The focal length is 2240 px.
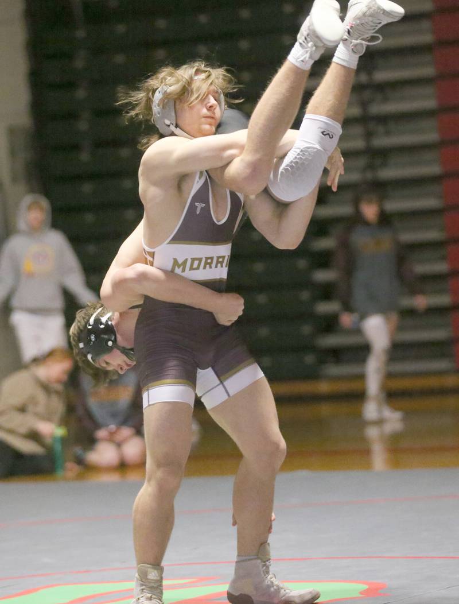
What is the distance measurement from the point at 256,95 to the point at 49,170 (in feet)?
6.75

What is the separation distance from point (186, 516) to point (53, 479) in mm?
3230

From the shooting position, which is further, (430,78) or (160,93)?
(430,78)

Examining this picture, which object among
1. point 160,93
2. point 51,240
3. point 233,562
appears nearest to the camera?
point 160,93

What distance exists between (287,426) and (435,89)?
14.6 ft

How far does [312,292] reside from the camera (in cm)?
2000

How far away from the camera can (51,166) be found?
2052cm

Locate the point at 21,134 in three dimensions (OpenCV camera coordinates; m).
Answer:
(-1.80, -1.44, 19.35)

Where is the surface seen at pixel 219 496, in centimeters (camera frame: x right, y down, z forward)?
(-5, 95, 1095)

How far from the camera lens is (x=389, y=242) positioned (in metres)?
17.3

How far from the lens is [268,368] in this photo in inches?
777

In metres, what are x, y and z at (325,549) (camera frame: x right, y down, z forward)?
(0.35, 0.90, 8.13)

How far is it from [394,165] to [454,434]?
20.8 ft

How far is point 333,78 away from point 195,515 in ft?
15.2

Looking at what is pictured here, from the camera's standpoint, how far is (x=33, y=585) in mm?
7433

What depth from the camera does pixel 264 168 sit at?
18.3ft

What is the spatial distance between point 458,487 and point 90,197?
10499 millimetres

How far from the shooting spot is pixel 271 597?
6.29 meters

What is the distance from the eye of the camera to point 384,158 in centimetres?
2028

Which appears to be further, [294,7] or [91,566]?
[294,7]

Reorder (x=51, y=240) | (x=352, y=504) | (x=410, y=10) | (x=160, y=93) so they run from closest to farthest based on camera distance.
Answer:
(x=160, y=93)
(x=352, y=504)
(x=51, y=240)
(x=410, y=10)

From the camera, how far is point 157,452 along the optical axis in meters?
5.95
